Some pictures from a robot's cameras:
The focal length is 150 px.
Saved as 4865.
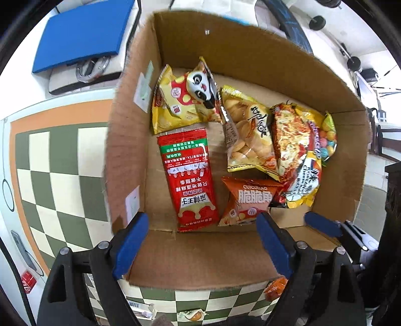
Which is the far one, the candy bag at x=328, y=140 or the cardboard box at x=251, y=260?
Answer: the candy bag
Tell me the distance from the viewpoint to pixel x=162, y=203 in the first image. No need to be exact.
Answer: ~0.20 meters
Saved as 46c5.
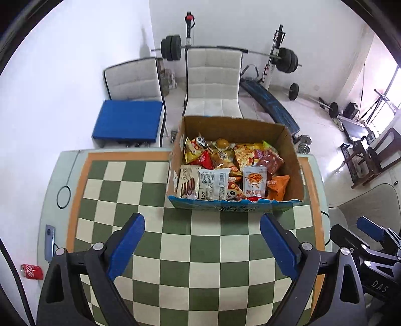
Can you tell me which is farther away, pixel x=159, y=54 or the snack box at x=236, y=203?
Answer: pixel x=159, y=54
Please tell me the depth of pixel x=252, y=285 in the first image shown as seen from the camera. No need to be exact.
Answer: ~0.28 meters
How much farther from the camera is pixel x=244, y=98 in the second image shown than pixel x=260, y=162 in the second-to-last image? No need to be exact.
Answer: 1.59 meters
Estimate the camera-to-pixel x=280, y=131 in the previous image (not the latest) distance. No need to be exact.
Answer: ~0.18 meters
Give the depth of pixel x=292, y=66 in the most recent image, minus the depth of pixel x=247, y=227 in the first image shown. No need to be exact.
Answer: 0.92 meters
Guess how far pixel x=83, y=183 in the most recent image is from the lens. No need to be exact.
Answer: ~0.44 meters
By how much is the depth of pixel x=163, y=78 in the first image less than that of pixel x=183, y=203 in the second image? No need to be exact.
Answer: 0.21 meters
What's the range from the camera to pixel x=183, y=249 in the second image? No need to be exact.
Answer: ~0.36 meters
